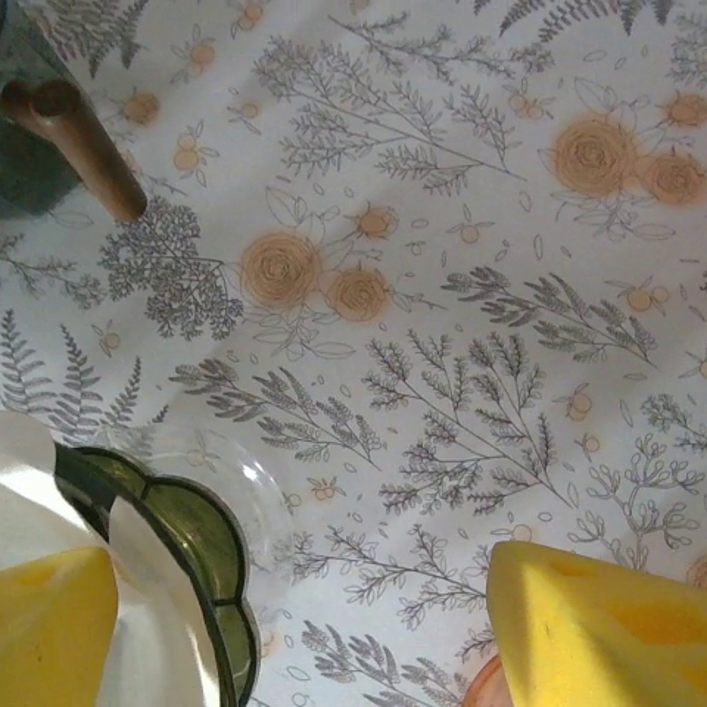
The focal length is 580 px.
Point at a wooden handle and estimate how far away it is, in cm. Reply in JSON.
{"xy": [53, 111], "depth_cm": 20.6}
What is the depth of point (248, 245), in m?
0.294
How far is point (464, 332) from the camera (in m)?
0.285
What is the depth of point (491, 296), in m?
0.287
